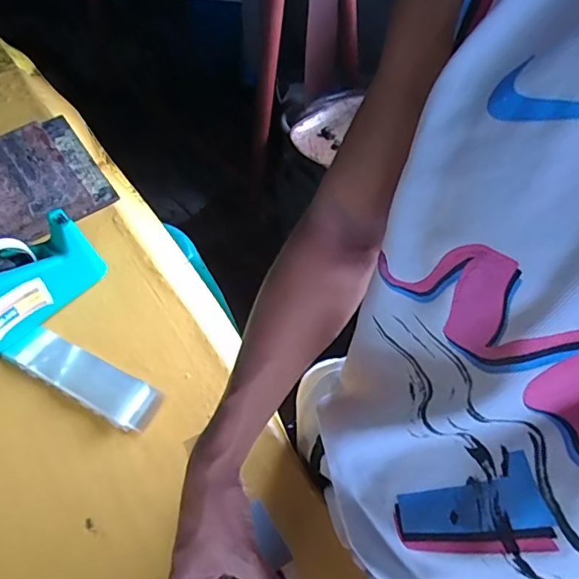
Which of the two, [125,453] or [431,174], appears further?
[125,453]

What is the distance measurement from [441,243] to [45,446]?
510 mm

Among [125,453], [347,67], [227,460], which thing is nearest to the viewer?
[227,460]

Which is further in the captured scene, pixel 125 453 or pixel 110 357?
pixel 110 357

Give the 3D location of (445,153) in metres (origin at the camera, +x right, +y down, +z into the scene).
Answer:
(0.069, -0.061, 0.223)

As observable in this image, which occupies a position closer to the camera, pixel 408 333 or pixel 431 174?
pixel 431 174

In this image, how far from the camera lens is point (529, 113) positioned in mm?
186

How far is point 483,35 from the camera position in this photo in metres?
0.196

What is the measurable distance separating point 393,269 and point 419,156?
0.072 metres

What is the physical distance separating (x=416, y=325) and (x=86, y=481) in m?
0.428

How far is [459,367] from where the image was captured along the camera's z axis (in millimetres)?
267

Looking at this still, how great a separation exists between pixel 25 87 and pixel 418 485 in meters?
1.096

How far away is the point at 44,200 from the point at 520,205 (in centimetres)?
75.3

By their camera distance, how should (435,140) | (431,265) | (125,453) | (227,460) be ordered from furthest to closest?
(125,453)
(227,460)
(431,265)
(435,140)

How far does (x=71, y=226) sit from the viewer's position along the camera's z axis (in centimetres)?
63.8

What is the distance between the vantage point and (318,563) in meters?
0.510

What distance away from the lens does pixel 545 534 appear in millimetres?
230

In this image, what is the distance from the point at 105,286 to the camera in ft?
2.302

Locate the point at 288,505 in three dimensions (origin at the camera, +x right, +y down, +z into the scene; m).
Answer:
(-0.003, 0.220, 0.535)

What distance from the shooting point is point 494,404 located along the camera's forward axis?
0.786ft

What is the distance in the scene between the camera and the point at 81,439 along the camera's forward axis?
22.39 inches

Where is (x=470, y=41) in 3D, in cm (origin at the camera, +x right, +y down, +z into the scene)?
(7.3, -10.1, 20.1)

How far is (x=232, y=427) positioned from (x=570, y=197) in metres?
0.309
